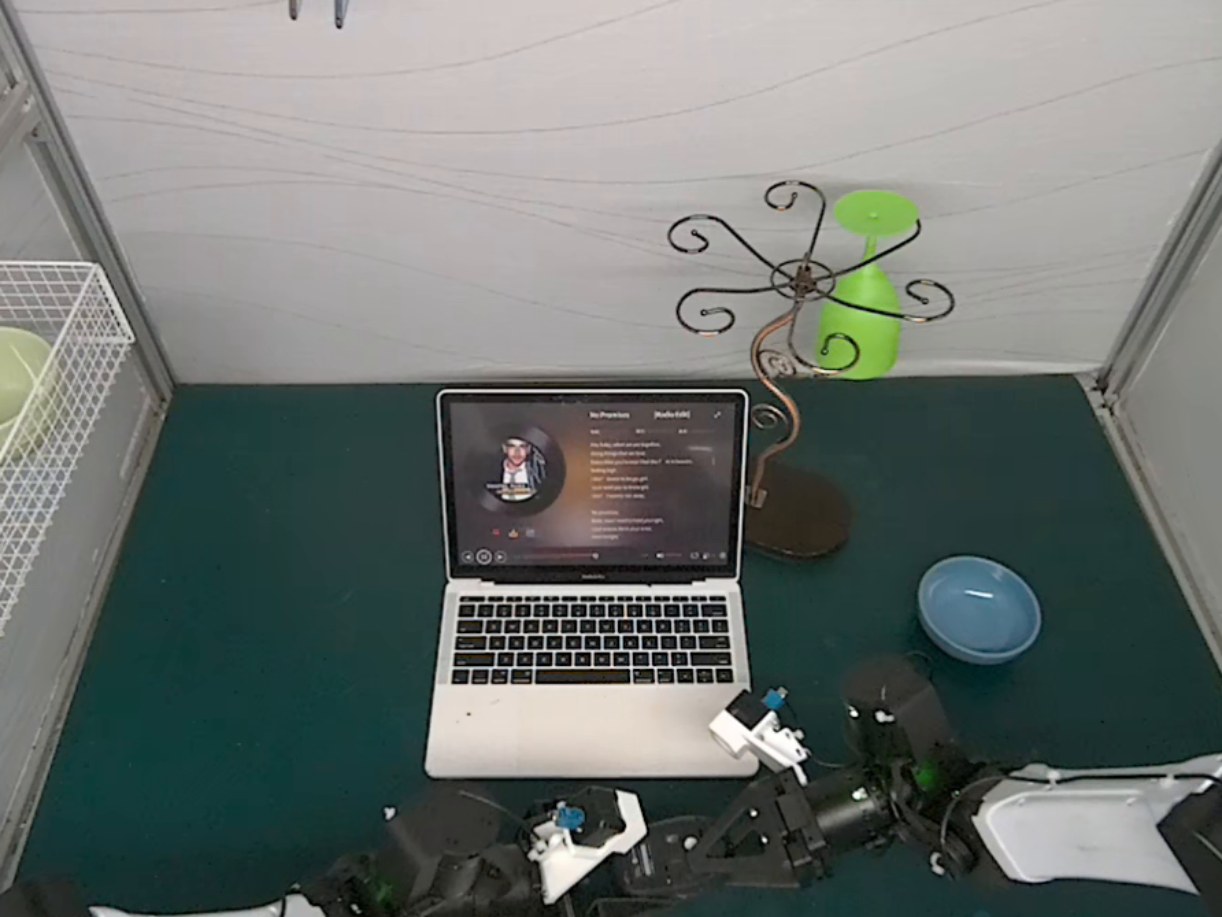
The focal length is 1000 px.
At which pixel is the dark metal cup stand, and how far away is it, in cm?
(795, 513), 107.3 cm
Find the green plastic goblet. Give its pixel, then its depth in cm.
(859, 326), 96.9 cm
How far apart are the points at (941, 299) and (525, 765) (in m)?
0.55
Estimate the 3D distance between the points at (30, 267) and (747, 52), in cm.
64.8
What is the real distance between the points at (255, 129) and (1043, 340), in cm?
94.8
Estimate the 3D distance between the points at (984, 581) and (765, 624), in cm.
22.3
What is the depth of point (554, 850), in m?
0.69
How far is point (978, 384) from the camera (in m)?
1.25
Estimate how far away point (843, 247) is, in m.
0.92
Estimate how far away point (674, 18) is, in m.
0.92
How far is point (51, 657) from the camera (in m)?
1.04
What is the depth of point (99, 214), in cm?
106.2
